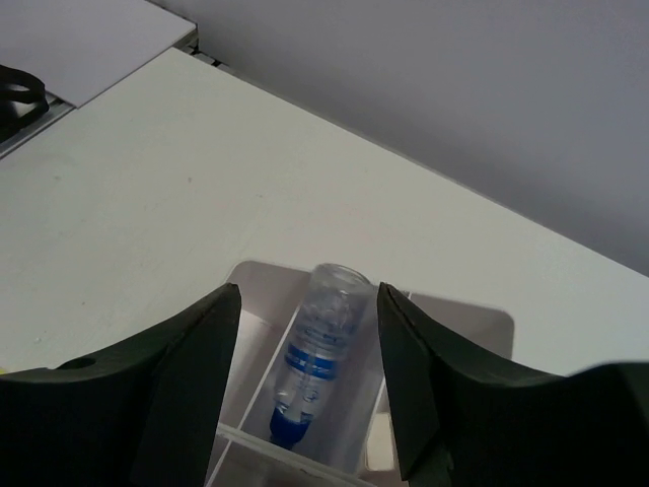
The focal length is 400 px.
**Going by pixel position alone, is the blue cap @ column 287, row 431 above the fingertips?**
no

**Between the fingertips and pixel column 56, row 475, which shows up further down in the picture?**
pixel column 56, row 475

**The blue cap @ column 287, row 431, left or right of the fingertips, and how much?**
left 1.4 centimetres

